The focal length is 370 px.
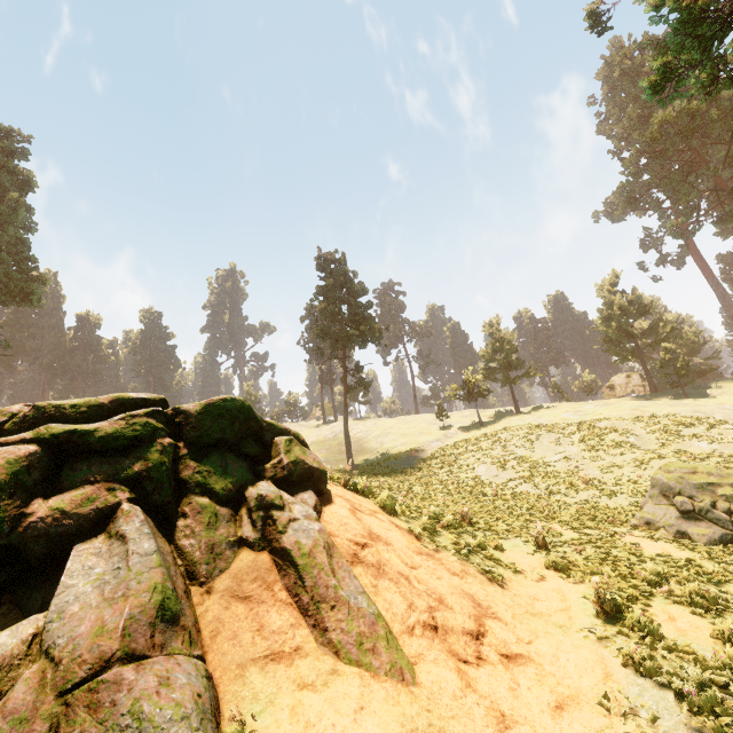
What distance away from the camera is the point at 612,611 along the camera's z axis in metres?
8.48

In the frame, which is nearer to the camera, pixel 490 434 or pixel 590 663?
pixel 590 663

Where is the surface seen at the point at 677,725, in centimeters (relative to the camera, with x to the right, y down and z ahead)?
(488, 563, 575)

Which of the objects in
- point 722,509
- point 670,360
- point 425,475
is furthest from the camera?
point 670,360

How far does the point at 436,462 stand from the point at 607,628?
25397mm

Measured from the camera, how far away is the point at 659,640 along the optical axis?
7.56 metres

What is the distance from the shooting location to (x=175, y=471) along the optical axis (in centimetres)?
779

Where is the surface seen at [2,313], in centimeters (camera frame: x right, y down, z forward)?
(-7652, -1121, 7712)

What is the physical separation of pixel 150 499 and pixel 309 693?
4.42 m

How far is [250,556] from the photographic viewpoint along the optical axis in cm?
713

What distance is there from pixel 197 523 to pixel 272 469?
2129 mm

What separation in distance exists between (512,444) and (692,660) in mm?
25564

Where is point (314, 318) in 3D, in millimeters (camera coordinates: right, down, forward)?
(-5710, -5208, 40156)

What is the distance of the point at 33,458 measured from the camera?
6.58m

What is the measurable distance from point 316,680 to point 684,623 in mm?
8412

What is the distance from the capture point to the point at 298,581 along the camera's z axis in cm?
672

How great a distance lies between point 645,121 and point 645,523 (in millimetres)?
59821

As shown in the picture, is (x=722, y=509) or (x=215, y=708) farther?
(x=722, y=509)

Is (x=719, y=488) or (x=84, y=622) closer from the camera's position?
(x=84, y=622)

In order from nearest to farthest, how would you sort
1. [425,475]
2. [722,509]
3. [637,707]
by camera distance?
[637,707] → [722,509] → [425,475]

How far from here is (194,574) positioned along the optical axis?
21.8 ft

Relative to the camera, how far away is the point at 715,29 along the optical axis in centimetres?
983

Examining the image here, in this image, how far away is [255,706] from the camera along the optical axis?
198 inches
